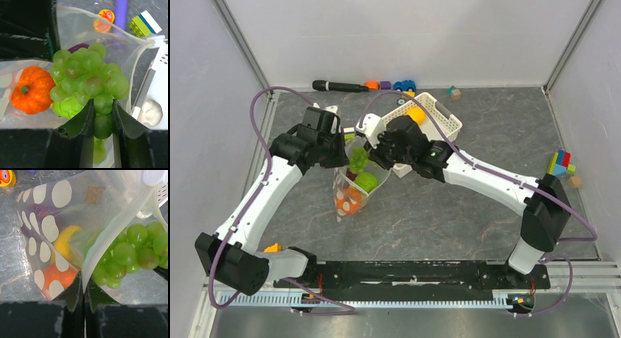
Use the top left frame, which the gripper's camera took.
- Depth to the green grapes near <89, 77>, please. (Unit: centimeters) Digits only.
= 13.6
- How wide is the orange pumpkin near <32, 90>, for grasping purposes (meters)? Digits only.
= 0.063
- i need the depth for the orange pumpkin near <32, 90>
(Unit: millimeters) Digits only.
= 241
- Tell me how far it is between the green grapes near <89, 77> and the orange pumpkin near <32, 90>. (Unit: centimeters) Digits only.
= 14.7
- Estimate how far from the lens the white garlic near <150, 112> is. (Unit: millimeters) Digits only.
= 342
